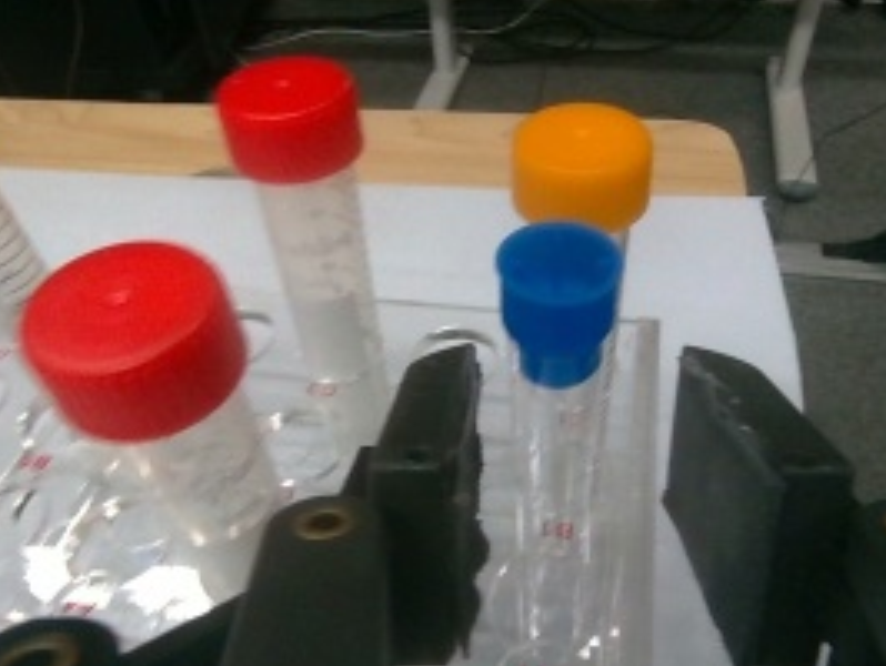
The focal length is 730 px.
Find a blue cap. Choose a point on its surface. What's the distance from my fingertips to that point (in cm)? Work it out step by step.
Where the fingertips would meet: pixel (562, 424), depth ~ 11.2 cm
Blue cap: pixel (557, 261), depth ~ 7.6 cm
Forward = object depth - fingertip depth = 7.6 - 11.2 = -3.6 cm
Right of the fingertips ~ -0.3 cm
Down from the fingertips ~ -2.0 cm
Distance = sqrt(forward**2 + right**2 + down**2) = sqrt((-3.6)**2 + (-0.3)**2 + (-2.0)**2) = 4.1 cm
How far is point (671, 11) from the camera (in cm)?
184.0
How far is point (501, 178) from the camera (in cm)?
34.2
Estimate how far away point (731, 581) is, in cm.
8.3
